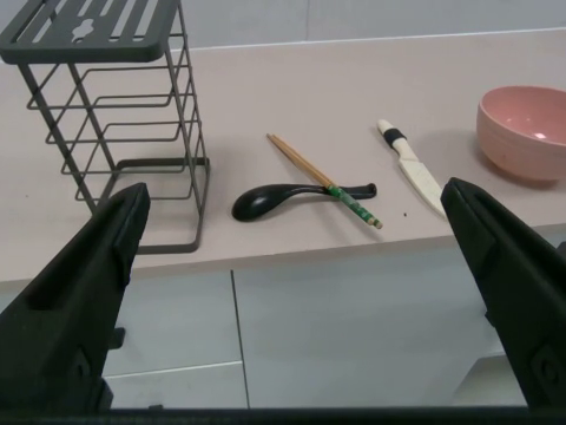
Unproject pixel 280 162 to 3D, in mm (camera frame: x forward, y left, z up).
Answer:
(498, 4, 64)

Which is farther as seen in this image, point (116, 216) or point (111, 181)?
point (111, 181)

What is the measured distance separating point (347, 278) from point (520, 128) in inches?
12.32

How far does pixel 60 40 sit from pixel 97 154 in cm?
26.1

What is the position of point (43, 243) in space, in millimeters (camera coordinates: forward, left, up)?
(390, 248, -32)

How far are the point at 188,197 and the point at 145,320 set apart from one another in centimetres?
15.4

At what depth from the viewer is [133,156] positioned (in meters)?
0.497

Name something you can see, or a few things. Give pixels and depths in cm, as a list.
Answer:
- spoon (263, 202): 41.0 cm

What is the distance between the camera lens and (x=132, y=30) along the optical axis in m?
0.265

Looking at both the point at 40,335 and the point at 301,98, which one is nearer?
the point at 40,335

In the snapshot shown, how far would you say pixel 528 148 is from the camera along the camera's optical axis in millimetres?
420

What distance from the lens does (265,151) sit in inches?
20.36

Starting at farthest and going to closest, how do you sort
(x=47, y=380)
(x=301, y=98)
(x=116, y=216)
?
(x=301, y=98), (x=116, y=216), (x=47, y=380)

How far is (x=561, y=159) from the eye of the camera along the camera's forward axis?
1.355ft

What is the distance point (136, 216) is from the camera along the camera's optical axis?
114mm

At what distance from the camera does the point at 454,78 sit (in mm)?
706

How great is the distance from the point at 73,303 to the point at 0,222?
0.428m

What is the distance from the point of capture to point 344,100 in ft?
2.067
